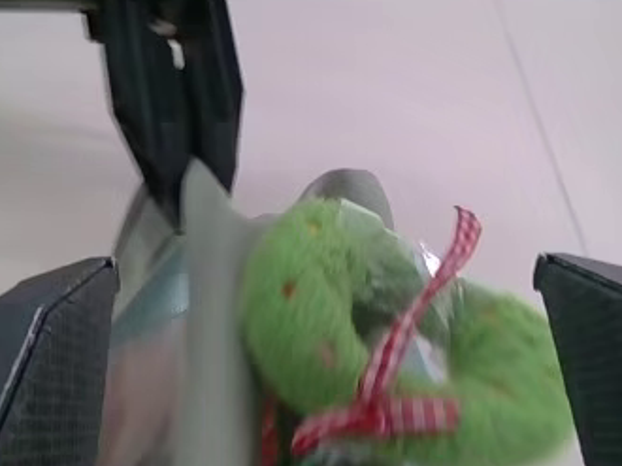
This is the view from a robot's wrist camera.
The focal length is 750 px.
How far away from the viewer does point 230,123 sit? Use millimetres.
218 mm
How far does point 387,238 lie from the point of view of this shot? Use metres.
0.171 m
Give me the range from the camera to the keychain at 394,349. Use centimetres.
14.8 cm
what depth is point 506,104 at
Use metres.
0.546 m
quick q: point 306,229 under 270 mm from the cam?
Yes
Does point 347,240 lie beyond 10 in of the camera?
No
